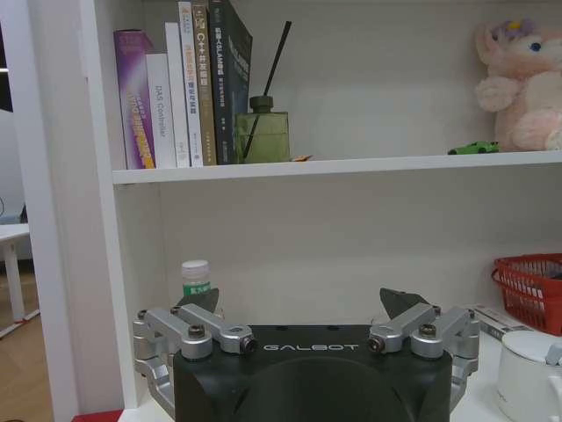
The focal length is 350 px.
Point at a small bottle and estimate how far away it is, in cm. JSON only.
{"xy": [196, 272], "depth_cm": 51.2}
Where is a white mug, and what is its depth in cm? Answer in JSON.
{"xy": [529, 382], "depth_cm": 41.8}
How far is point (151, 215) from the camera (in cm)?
64.1
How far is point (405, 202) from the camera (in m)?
0.760
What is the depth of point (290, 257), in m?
0.752
